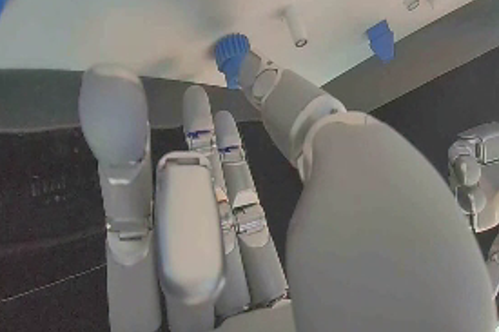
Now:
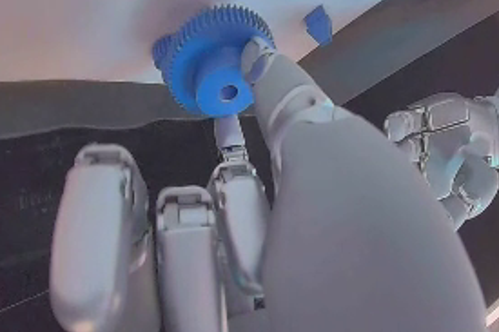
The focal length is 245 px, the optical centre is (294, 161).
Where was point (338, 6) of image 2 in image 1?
[399, 22]
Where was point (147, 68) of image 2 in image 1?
[207, 68]
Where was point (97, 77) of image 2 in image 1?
[145, 72]
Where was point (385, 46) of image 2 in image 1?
[422, 61]
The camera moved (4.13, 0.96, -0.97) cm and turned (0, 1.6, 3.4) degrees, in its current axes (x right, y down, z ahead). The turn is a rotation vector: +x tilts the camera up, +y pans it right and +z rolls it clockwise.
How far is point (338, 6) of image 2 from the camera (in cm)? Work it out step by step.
Match in image 1: (399, 22)
Lens distortion: too large to triangulate
Estimated depth: about 20.6 cm
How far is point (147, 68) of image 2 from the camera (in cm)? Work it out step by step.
Match in image 1: (207, 68)
Lens distortion: too large to triangulate
Estimated depth: about 15.4 cm
